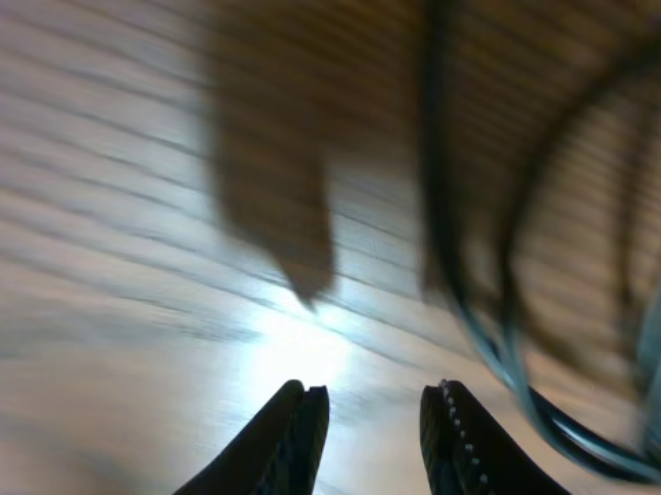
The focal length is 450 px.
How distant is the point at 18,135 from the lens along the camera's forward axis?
0.303 ft

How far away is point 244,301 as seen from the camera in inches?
4.37

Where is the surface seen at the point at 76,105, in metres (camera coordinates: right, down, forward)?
(-0.048, -0.027, 0.090)

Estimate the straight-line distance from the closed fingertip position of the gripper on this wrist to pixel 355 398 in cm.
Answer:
3.3

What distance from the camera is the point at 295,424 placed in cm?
8.1

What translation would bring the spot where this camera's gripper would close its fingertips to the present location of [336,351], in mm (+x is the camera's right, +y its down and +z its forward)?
(-7, -6, 24)

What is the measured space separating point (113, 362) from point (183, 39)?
0.263ft

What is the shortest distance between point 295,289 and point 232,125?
40mm

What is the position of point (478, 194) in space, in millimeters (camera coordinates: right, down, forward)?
(34, -12, 99)

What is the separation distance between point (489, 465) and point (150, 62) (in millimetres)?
89

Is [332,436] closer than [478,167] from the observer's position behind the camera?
No

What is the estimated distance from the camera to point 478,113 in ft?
0.299

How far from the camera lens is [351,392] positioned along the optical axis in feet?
0.412

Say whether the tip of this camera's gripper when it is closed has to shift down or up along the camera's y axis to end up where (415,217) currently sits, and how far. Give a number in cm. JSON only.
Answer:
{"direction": "up", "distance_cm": 4.1}

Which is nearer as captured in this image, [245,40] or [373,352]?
[245,40]

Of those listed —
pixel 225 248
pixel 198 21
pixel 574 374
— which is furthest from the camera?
pixel 574 374

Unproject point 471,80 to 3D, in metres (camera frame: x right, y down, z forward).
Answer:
(0.029, -0.034, 0.088)

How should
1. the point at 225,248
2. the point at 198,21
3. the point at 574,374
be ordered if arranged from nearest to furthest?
1. the point at 198,21
2. the point at 225,248
3. the point at 574,374

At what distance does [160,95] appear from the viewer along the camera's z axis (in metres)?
0.089

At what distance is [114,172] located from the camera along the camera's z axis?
0.096 metres

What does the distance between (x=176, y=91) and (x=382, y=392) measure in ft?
0.301

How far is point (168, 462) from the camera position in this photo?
136 millimetres

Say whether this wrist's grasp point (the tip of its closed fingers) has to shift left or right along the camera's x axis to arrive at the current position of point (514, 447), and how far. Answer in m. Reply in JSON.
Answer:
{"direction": "right", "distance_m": 0.019}

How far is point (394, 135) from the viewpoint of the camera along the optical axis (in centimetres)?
9.3

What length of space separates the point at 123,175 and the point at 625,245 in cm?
11.8

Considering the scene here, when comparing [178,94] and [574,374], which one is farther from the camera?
[574,374]

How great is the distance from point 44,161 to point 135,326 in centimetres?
4.2
